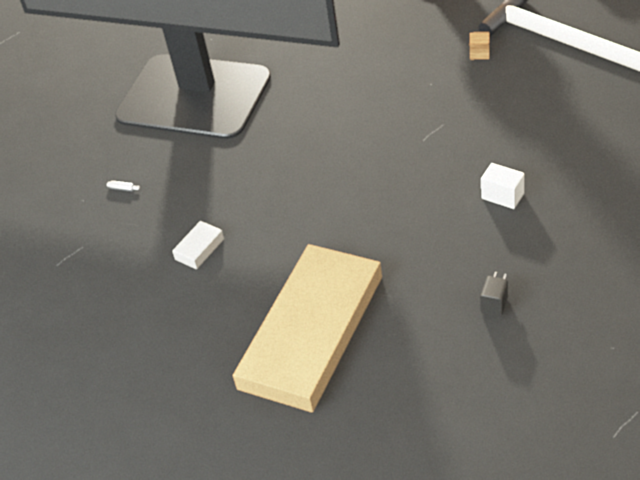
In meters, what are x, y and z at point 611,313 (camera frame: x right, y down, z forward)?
(0.370, 0.093, 1.462)

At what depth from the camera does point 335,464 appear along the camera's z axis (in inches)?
53.70

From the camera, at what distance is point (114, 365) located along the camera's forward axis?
4.939ft

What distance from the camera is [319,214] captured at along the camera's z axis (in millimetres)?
1643

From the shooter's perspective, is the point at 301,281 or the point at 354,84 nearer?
the point at 301,281

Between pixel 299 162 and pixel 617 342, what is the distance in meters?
0.550

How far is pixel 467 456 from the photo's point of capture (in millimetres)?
1349

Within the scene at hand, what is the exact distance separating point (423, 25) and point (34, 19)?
2.289ft

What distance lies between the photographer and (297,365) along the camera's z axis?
4.689 feet

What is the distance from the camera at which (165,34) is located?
177.7 cm

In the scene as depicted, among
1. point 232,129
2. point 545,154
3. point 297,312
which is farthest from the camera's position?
point 232,129

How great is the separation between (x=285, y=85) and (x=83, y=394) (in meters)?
0.627

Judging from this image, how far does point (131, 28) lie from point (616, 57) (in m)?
0.821

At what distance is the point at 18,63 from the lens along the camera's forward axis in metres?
1.973

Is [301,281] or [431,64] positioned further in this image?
[431,64]

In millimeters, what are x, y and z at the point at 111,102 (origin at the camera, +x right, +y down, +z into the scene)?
(-338, -223, 1871)

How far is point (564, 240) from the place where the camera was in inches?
61.16
